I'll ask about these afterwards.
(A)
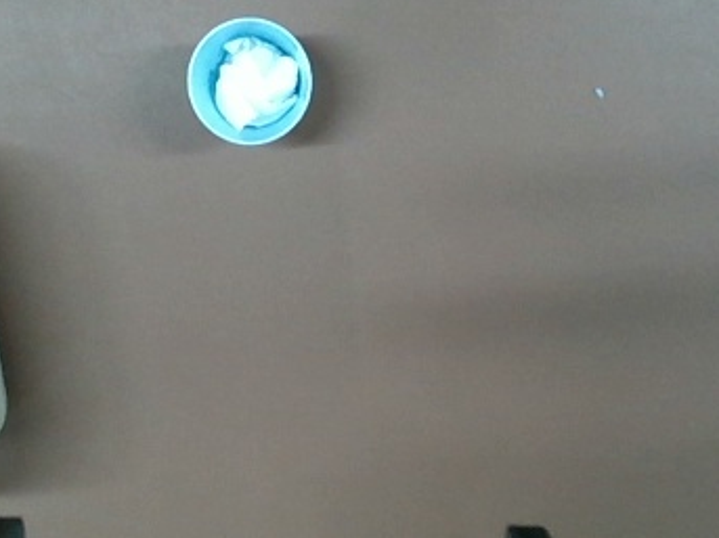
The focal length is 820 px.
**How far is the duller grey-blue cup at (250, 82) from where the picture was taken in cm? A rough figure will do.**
approximately 53 cm

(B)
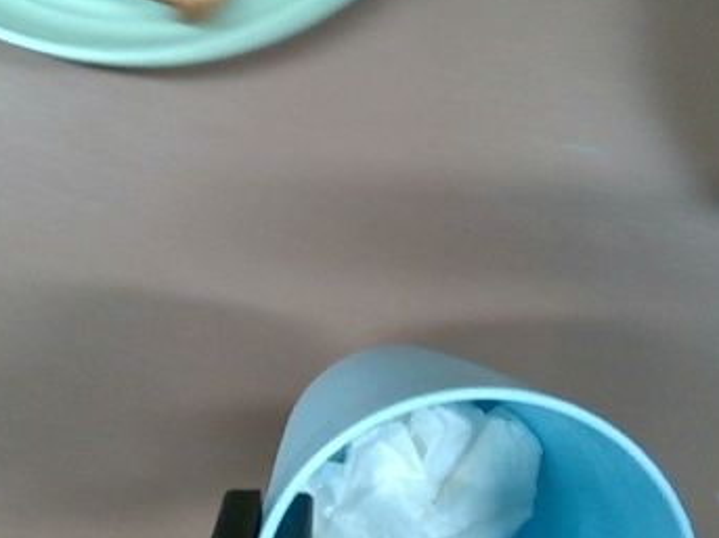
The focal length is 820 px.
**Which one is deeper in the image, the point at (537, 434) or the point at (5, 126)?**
the point at (5, 126)

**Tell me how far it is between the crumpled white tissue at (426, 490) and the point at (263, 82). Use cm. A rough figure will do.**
approximately 13 cm

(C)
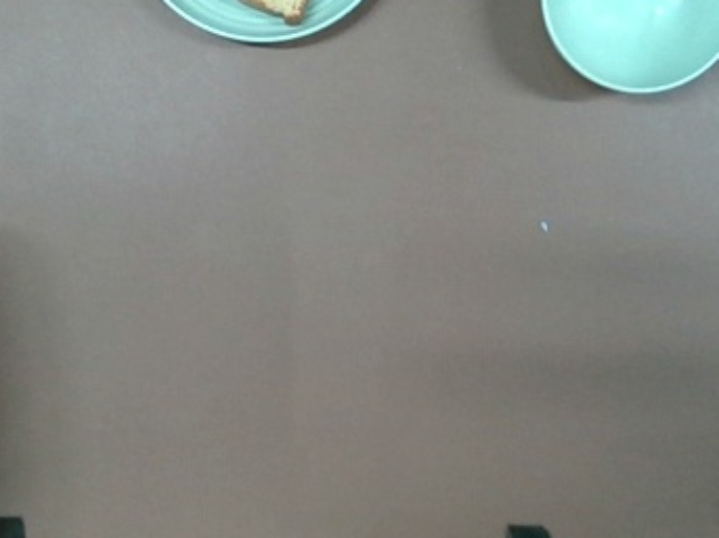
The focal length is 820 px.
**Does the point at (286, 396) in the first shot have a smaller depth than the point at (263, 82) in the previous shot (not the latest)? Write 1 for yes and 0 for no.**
0

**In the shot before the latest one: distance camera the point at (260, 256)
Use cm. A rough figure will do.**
approximately 26 cm

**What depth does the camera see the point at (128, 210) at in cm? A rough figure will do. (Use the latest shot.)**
approximately 61 cm

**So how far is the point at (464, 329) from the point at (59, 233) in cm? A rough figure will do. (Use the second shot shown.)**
approximately 13 cm

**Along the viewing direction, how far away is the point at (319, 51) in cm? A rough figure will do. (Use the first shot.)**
approximately 58 cm

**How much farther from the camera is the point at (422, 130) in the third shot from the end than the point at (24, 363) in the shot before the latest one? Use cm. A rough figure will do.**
34 cm

